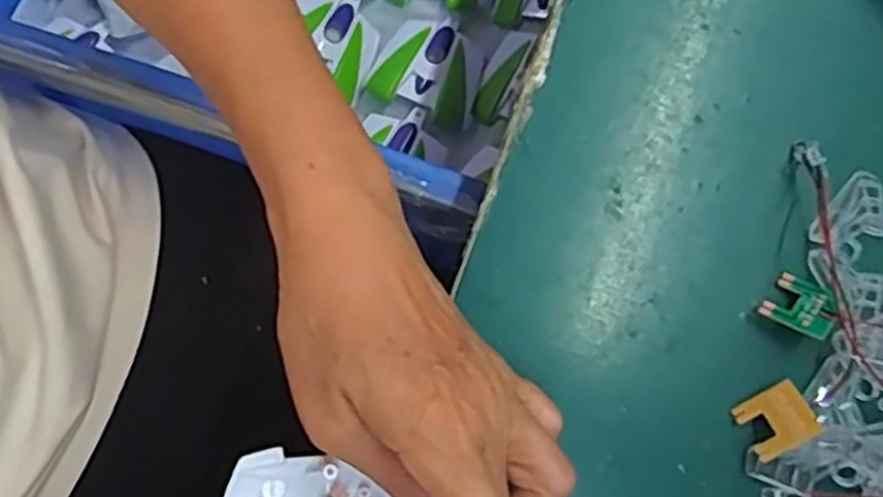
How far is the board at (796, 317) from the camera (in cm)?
32.2
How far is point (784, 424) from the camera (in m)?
0.311
